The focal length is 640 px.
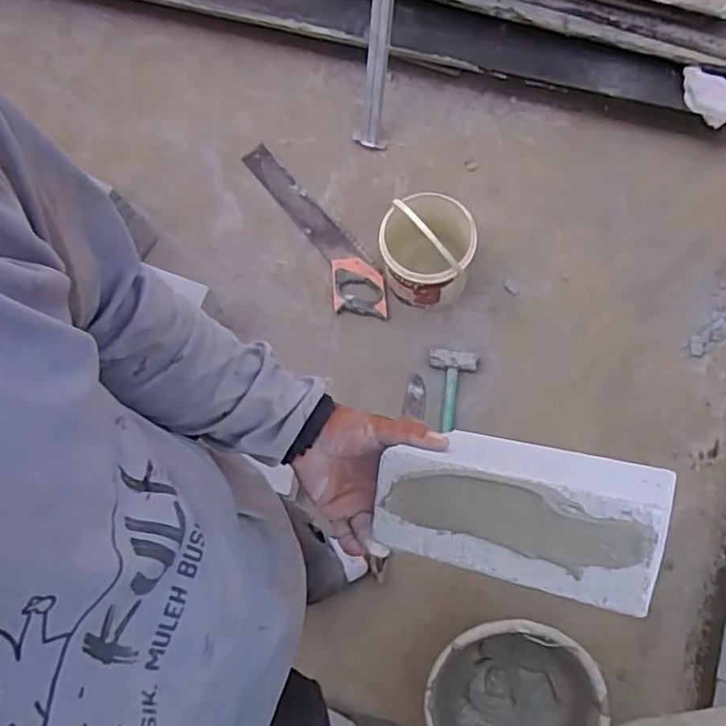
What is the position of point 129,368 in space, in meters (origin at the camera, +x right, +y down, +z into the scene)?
(-0.157, 0.005, 0.447)

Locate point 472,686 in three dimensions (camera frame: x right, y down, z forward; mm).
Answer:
(199, 587, 1116)

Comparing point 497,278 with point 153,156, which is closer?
point 497,278

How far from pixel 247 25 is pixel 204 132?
292 millimetres

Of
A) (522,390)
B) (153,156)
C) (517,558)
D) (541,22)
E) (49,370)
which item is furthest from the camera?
(153,156)

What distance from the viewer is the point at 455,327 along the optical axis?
1.396 meters

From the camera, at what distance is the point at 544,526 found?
16.20 inches

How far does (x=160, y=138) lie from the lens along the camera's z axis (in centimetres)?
164.3

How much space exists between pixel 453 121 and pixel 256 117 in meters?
0.470

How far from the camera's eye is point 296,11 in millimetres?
1548

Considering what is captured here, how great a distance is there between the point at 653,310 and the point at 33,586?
1.381 meters

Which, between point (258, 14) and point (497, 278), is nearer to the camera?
point (497, 278)

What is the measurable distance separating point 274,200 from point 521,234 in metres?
0.580

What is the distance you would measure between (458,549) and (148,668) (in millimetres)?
213

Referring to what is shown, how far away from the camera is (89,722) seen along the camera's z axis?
0.909 feet

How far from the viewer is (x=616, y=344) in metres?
1.311

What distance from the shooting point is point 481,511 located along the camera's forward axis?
0.434 m

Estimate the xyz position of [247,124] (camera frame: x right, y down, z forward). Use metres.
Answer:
(-0.270, -0.567, 1.584)

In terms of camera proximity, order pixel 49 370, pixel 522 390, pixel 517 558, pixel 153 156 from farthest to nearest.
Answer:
1. pixel 153 156
2. pixel 522 390
3. pixel 517 558
4. pixel 49 370

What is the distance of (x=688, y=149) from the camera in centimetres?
152.1

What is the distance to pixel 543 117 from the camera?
1.552 metres

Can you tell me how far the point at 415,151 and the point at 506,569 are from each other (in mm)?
1291

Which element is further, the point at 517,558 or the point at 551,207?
the point at 551,207
